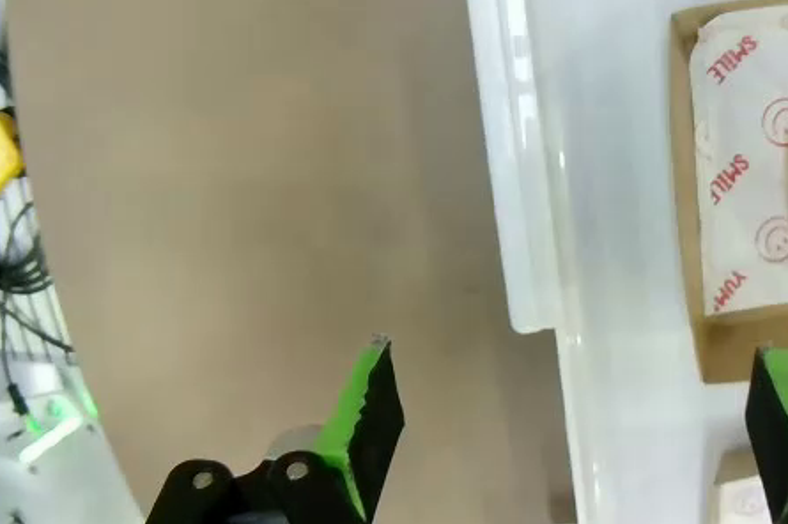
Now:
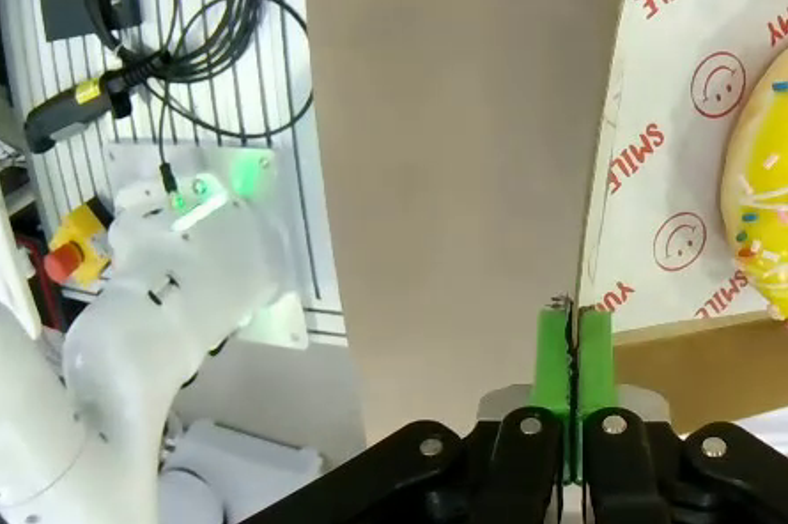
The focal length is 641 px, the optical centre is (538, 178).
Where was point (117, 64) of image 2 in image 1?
out of view
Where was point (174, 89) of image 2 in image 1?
[16, 300]
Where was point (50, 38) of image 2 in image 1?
out of view
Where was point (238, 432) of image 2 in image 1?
out of view
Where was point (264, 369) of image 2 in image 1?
out of view
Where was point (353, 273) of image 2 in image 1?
out of view
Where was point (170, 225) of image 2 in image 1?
[18, 454]
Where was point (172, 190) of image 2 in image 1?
[24, 413]
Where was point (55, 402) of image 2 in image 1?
out of view
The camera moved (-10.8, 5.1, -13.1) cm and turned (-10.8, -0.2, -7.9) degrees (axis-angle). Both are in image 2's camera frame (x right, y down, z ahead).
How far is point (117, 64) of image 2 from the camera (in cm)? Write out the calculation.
Match in image 1: out of view, so can't triangulate
Estimated depth ≈ 56.6 cm
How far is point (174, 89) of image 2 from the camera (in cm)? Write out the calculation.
Match in image 1: (16, 300)
Lens distortion: too large to triangulate
Estimated depth ≈ 57.7 cm
